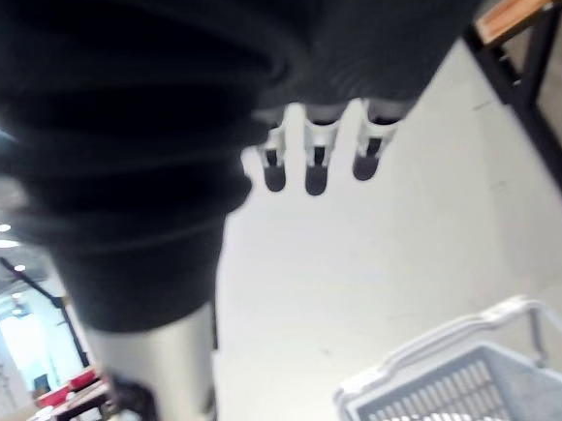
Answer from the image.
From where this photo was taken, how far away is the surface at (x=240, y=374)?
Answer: 0.730 meters
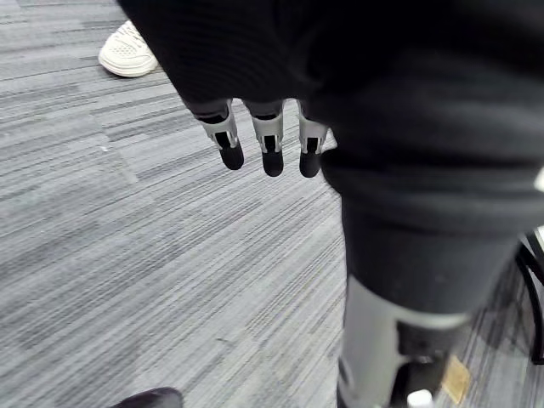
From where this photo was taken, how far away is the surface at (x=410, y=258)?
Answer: 0.063 meters
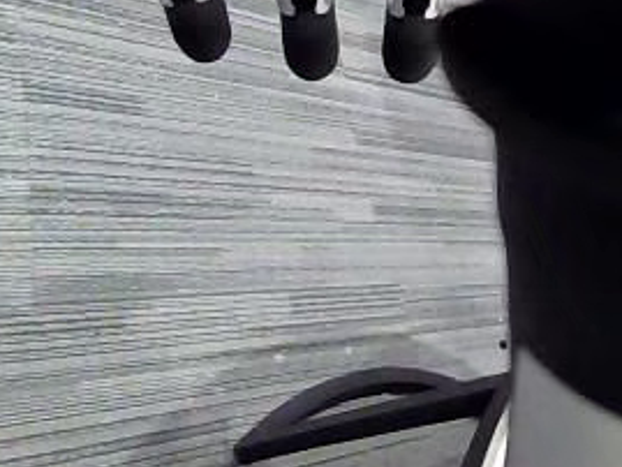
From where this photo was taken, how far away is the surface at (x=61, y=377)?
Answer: 0.558 meters
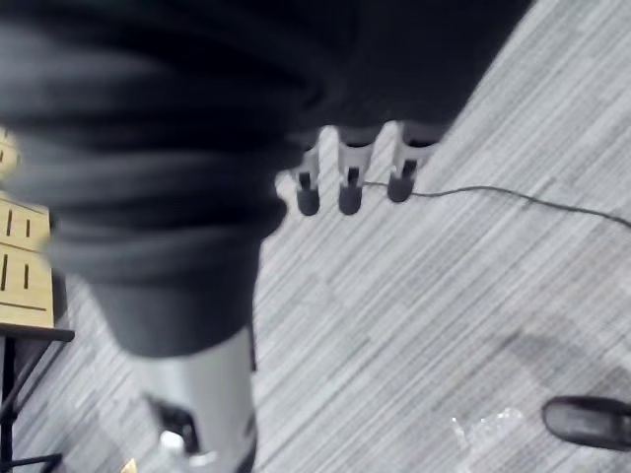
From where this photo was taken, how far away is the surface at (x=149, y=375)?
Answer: 0.065 meters
